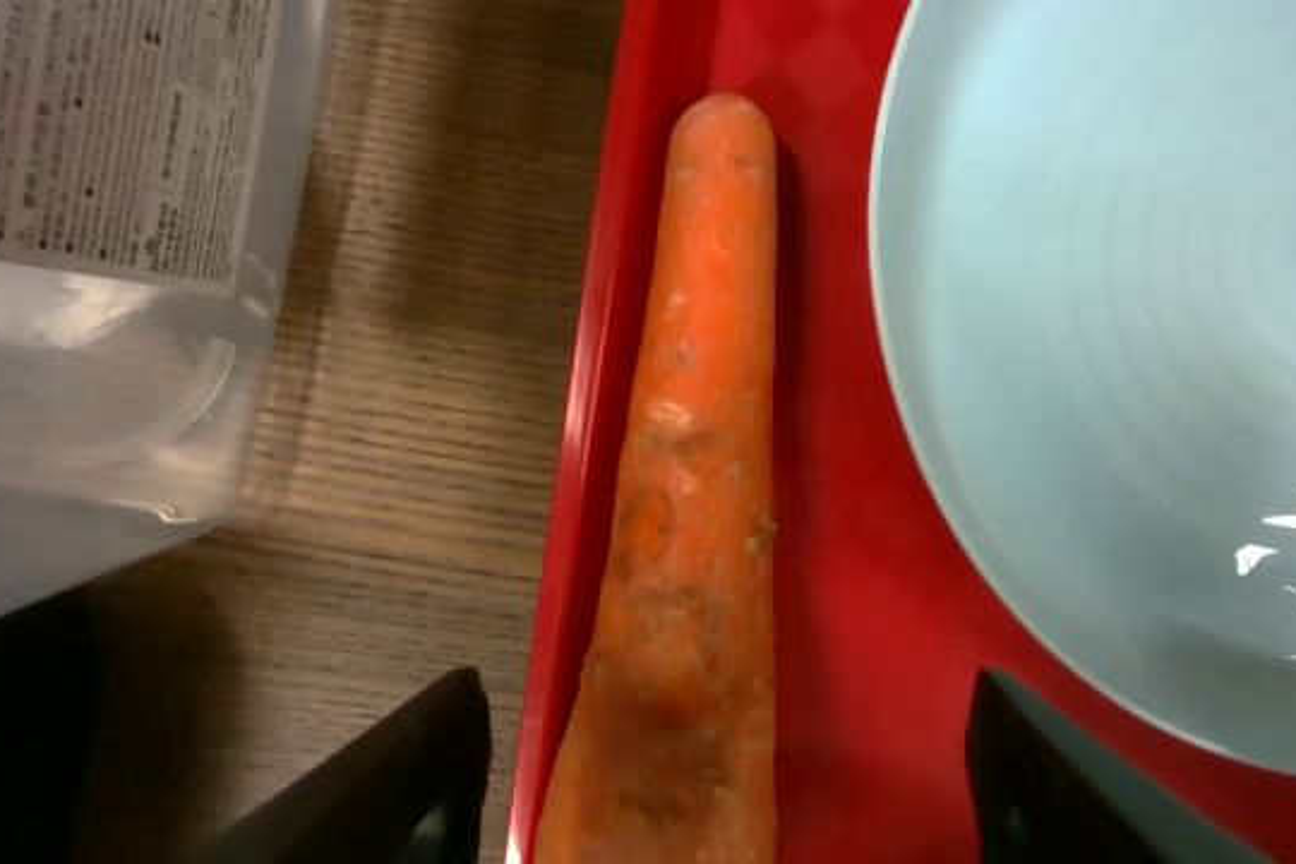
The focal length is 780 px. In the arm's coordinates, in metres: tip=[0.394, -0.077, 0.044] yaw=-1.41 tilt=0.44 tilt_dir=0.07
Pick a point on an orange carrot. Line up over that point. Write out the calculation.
Orange carrot: pixel (663, 795)
Spot straight below the gripper: (723, 655)
Offset right in the picture: about -0.009 m
Offset up in the picture: about -0.020 m
Picture right, in the arm's axes = (cos(yaw), sin(yaw)) = (cos(-1.41), sin(-1.41)) = (0.160, -0.987)
Picture up, in the arm's axes = (-sin(yaw), cos(yaw)) = (0.987, 0.160)
Move = offset right * picture right + offset up * picture up = -0.009 * (0.160, -0.987) + (-0.020) * (0.987, 0.160) = (-0.021, 0.006) m
New position = tip + move = (0.394, -0.077) + (-0.021, 0.006) = (0.373, -0.071) m
Distance to move = sqrt((-0.021)^2 + 0.006^2) = 0.022 m
Lined up before the move (within 0.02 m)? 0.022 >= 0.02, so no
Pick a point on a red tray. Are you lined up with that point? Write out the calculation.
Red tray: pixel (896, 622)
Spot straight below the gripper: (723, 655)
Offset right in the picture: about 0.033 m
Offset up in the picture: about -0.003 m
Picture right, in the arm's axes = (cos(yaw), sin(yaw)) = (cos(-1.41), sin(-1.41)) = (0.160, -0.987)
Picture up, in the arm's axes = (-sin(yaw), cos(yaw)) = (0.987, 0.160)
Move = offset right * picture right + offset up * picture up = 0.033 * (0.160, -0.987) + (-0.003) * (0.987, 0.160) = (0.002, -0.033) m
New position = tip + move = (0.394, -0.077) + (0.002, -0.033) = (0.396, -0.110) m
Distance to move = sqrt(0.002^2 + (-0.033)^2) = 0.033 m
Lined up (within 0.02 m)? 0.033 >= 0.02, so no
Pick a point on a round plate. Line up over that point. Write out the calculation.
Round plate: pixel (1191, 176)
Spot straight below the gripper: (723, 655)
Offset right in the picture: about 0.087 m
Offset up in the picture: about 0.081 m
Picture right, in the arm's axes = (cos(yaw), sin(yaw)) = (cos(-1.41), sin(-1.41)) = (0.160, -0.987)
Picture up, in the arm's axes = (-sin(yaw), cos(yaw)) = (0.987, 0.160)
Move = offset right * picture right + offset up * picture up = 0.087 * (0.160, -0.987) + 0.081 * (0.987, 0.160) = (0.094, -0.073) m
New position = tip + move = (0.394, -0.077) + (0.094, -0.073) = (0.488, -0.150) m
Distance to move = sqrt(0.094^2 + (-0.073)^2) = 0.119 m
Lined up before the move (within 0.02 m)? 0.119 >= 0.02, so no
